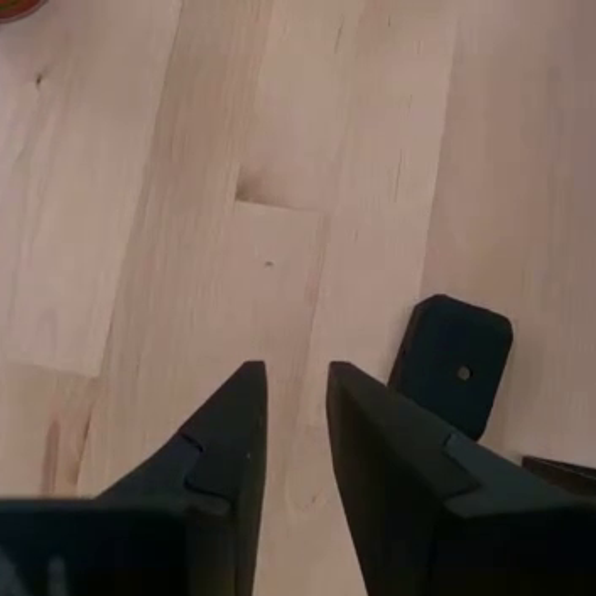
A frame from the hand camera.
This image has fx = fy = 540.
The lateral move that lines the hand up with the small black block at 458,338 is 81 millimeters to the right.
Along the gripper's pointing direction, the small black block at 458,338 lies ahead of the fingertips by 118 millimeters.
